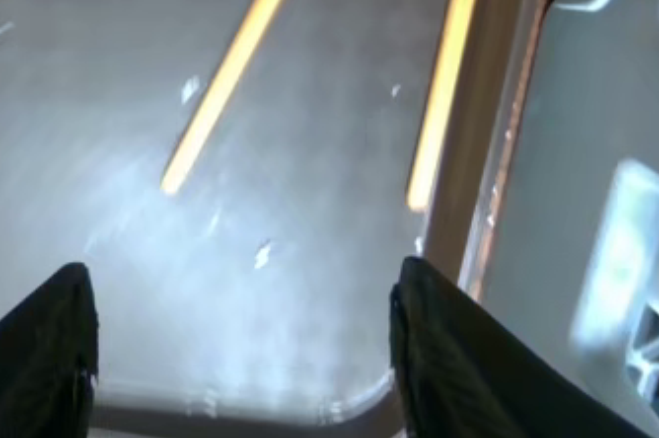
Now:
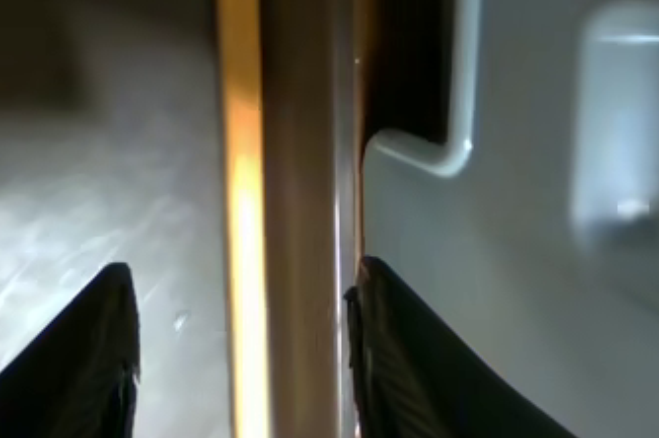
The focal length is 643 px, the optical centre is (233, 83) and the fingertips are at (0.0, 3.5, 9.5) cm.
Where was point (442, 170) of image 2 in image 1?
[592, 6]
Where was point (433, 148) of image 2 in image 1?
out of view
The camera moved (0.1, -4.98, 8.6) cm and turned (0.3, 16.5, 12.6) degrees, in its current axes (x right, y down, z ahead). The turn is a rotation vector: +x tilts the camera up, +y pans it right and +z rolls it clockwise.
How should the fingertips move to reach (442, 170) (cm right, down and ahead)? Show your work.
Match in image 1: (592, 6)
Lens distortion: small
With the camera's turn undone = (592, 6) rotated by (-0.3, -16.5, -12.6) degrees = (357, -33)
Disparity in y = -33 - 170 = -203 px
Pixels from centre = -33 - 83 = -116 px
Depth = (focal length * move down - pixels from centre * move ahead) / disparity = (643 * (-4.98) - (-116) * 8.6) / (-203) = (-3202.14 - (-997.6)) / (-203) = -2204.54 / (-203) = 10.9 cm
Right of the camera = (x - centre x) * depth / focal length = (442 - 233) * 10.9 / 643 = 3.5 cm
Down from the camera = (y - centre y) * depth / focal length = (170 - 83) * 10.9 / 643 = 1.5 cm
Offset = (right, down, depth) - fingertips = (3.5, 1.5, 10.9) - (0.0, 3.5, 9.5) = (3.5, -2.0, 1.4) cm
Is that point where the fingertips would close? no
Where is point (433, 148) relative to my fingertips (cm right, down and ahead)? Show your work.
Match in image 1: out of view, so can't triangulate
Estimated depth ~ 11.8 cm
Right of the camera = (x - centre x) * depth / focal length = (433 - 233) * 11.8 / 643 = 3.7 cm
Down from the camera = (y - centre y) * depth / focal length = (148 - 83) * 11.8 / 643 = 1.2 cm
Offset = (right, down, depth) - fingertips = (3.7, 1.2, 11.8) - (0.0, 3.5, 9.5) = (3.7, -2.3, 2.3) cm
Is that point where the fingertips would close? no
